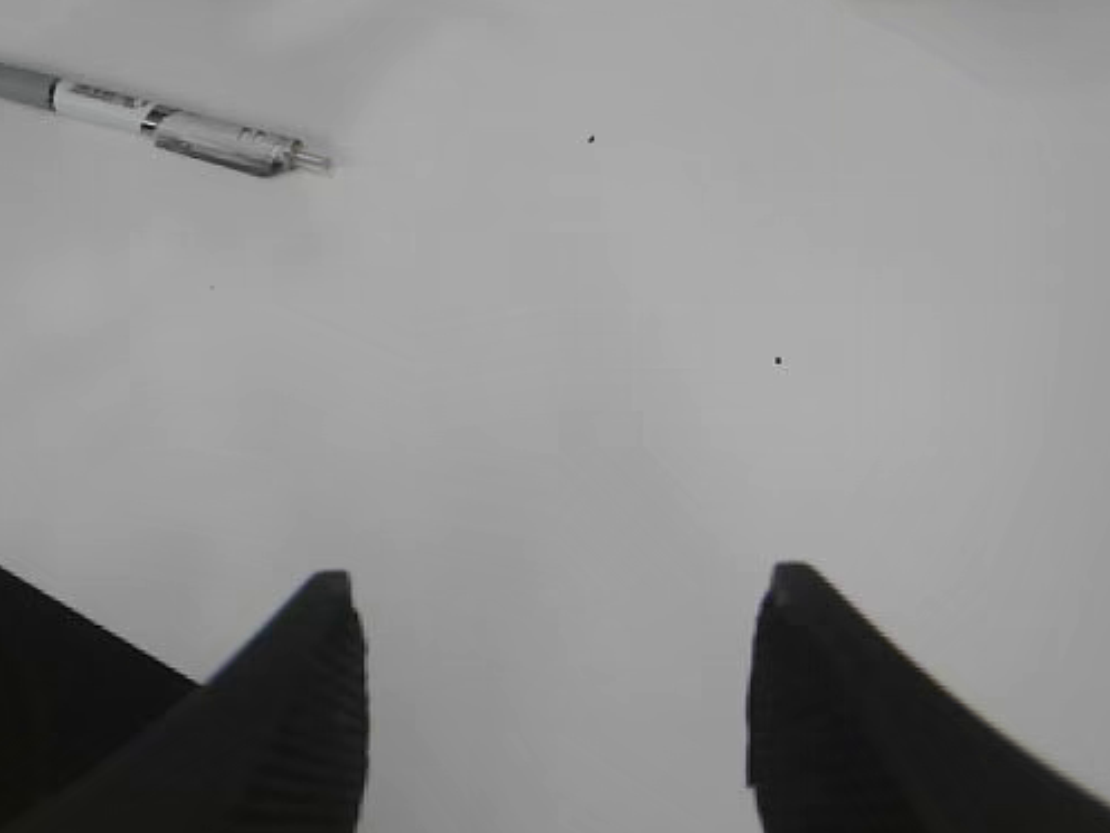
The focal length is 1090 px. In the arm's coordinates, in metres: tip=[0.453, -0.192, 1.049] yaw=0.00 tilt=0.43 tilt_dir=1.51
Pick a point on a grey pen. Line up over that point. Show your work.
Grey pen: pixel (228, 144)
Going straight down, the gripper lands at: (514, 440)
Error right in the image ≈ -0.099 m
Error up in the image ≈ 0.105 m
Image right, in the arm's axes = (cos(yaw), sin(yaw)) = (cos(0.00), sin(0.00)) = (1.000, 0.000)
Image up, in the arm's axes = (-sin(yaw), cos(yaw)) = (0.000, 1.000)
Move = error right * image right + error up * image up = -0.099 * (1.000, 0.000) + 0.105 * (0.000, 1.000) = (-0.099, 0.105) m
Target = tip + move = (0.453, -0.192) + (-0.099, 0.105) = (0.354, -0.087) m
Distance to move = sqrt((-0.099)^2 + 0.105^2) = 0.144 m
Lined up before the move (within 0.02 m)? 0.144 >= 0.02, so no
